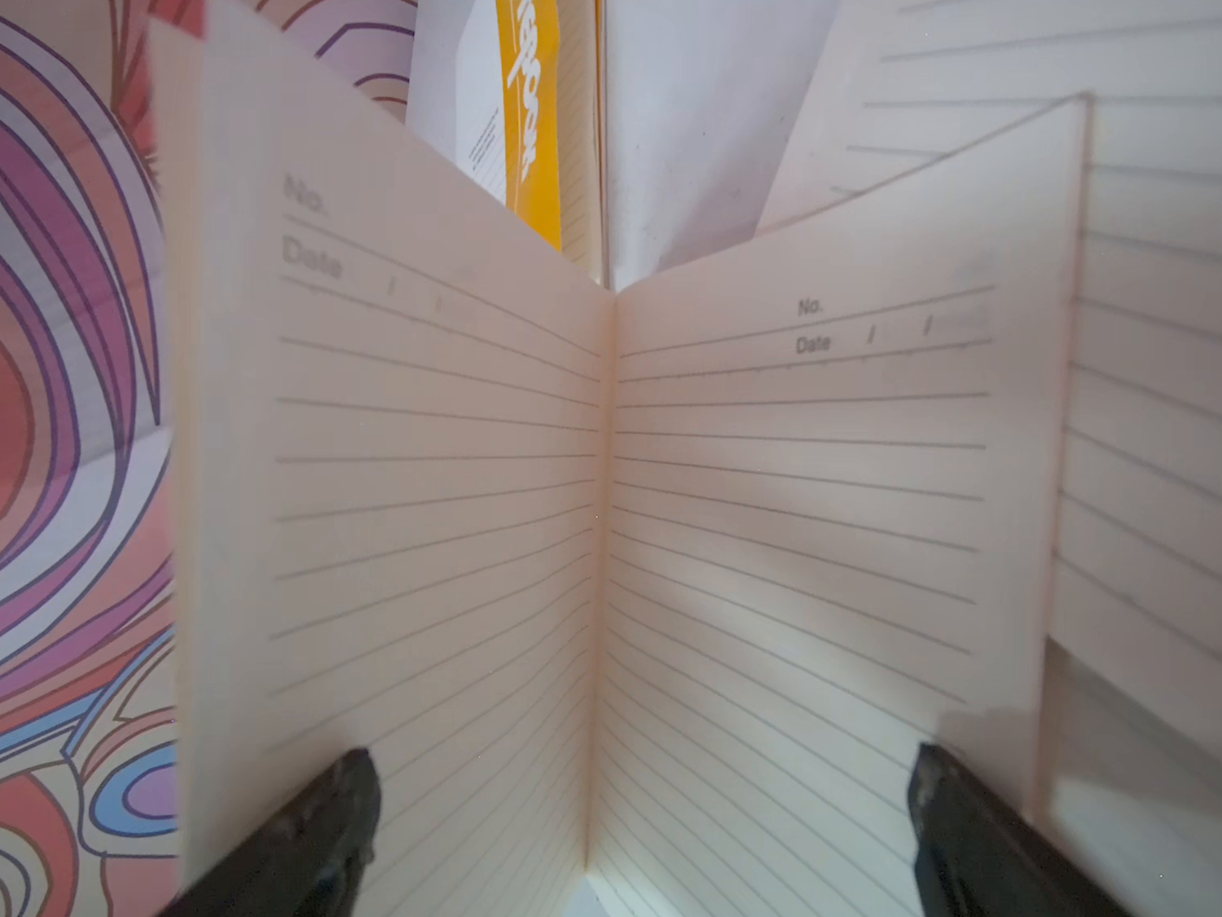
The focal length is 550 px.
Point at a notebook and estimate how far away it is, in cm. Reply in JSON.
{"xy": [626, 554], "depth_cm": 18.4}
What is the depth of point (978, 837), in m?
0.075
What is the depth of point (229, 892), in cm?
6.5
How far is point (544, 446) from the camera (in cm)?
15.0
